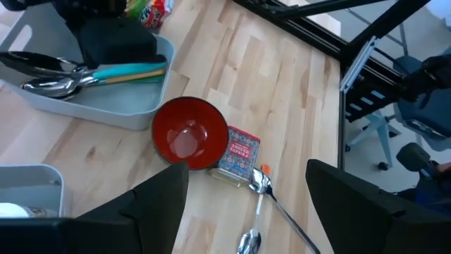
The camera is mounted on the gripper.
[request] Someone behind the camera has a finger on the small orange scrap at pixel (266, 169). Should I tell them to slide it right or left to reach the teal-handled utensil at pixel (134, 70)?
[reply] left
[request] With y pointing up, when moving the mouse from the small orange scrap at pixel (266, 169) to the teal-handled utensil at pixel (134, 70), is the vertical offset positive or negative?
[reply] positive
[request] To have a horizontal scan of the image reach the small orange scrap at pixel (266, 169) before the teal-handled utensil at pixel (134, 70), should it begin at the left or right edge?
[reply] right
